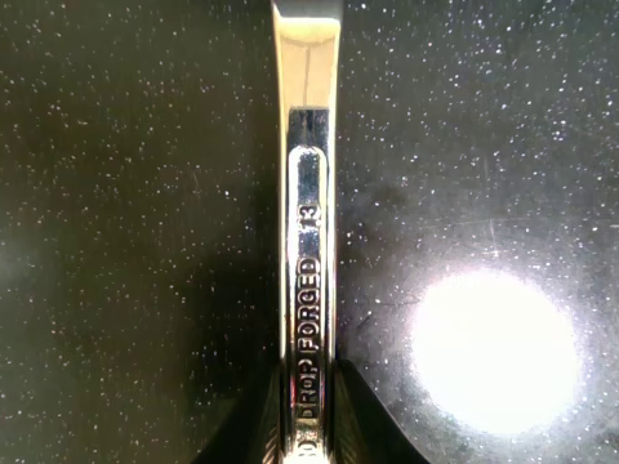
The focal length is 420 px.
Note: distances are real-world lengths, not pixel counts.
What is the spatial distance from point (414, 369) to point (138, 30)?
104 millimetres

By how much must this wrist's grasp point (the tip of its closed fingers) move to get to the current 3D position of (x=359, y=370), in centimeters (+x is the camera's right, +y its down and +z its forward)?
(1.5, -0.3, 0.4)

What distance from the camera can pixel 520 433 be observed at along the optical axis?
0.10 meters

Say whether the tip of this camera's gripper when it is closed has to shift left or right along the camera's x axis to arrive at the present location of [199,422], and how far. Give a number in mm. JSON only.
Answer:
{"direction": "left", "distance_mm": 24}

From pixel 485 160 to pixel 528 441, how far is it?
0.224 ft

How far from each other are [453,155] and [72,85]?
0.09 metres

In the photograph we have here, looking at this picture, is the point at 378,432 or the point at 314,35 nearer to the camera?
the point at 378,432

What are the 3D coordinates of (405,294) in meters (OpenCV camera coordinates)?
(0.023, 0.015, 0.100)

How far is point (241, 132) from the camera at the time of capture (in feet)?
0.32

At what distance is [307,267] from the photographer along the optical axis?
92mm

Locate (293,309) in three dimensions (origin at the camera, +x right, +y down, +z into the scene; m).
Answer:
(-0.004, 0.017, 0.093)

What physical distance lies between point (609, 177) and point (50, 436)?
5.77 inches

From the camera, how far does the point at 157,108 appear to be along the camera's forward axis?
0.10 metres

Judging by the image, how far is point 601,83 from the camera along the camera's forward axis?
0.323 feet

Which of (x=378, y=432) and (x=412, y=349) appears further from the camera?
(x=412, y=349)

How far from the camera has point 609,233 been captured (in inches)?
3.93

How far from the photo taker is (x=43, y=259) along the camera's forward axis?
9.7cm

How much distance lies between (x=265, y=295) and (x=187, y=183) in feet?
0.11

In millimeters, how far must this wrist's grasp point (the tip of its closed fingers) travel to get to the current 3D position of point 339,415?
26

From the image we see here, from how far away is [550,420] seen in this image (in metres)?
0.10

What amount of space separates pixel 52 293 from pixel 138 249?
0.02 metres

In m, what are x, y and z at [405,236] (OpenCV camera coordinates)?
(0.023, 0.001, 0.100)

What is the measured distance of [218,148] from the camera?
0.10 meters
